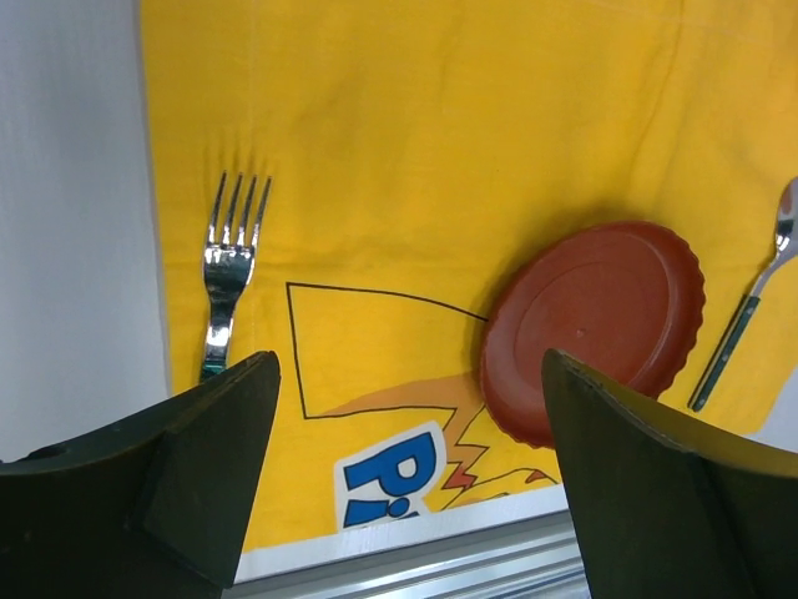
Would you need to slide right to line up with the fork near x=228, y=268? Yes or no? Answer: No
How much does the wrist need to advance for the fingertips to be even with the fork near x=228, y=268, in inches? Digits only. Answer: 3.3
